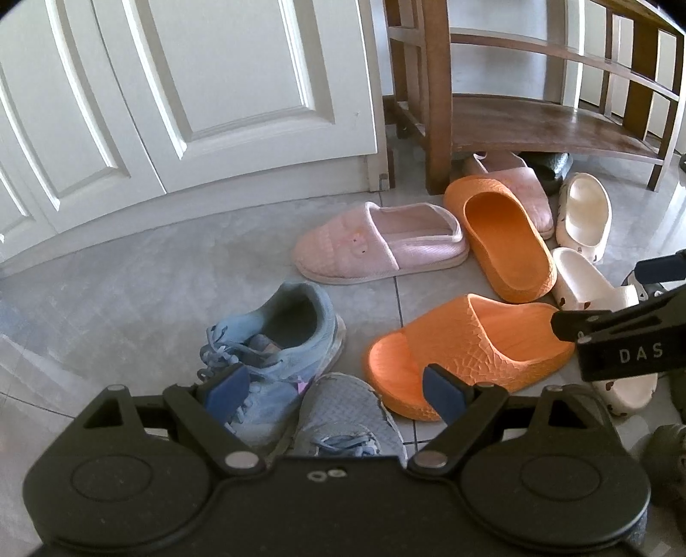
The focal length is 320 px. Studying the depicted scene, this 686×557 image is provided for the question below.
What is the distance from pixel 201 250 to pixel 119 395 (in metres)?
0.494

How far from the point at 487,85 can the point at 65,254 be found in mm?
1274

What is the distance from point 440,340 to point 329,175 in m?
0.373

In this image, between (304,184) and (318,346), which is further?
(304,184)

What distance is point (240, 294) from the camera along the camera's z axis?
44.5 cm

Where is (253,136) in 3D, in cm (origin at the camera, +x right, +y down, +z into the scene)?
(-13.8, -25.2, 45.7)

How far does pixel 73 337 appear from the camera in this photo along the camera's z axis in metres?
0.444

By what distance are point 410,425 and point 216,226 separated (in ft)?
1.582

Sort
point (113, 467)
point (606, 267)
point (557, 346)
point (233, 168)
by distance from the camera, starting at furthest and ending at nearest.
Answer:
point (233, 168) → point (606, 267) → point (557, 346) → point (113, 467)

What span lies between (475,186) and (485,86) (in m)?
0.552

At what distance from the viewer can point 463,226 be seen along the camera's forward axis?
406 millimetres

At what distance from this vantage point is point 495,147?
1.513 feet

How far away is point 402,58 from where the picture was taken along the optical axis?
1.739ft

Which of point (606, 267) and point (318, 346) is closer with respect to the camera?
point (318, 346)

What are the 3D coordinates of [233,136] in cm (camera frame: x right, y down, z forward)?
(-17.3, -25.4, 45.7)

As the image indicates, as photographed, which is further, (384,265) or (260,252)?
(260,252)

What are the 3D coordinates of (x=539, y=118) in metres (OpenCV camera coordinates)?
(0.446, -0.388, 0.530)

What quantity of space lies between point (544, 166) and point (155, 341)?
0.732 metres

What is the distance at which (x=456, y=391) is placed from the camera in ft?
0.343

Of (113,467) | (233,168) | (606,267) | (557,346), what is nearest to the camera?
(113,467)

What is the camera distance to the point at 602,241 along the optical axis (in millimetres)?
364

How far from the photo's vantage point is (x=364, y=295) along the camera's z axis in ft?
1.339

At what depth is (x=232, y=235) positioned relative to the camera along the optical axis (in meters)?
0.540
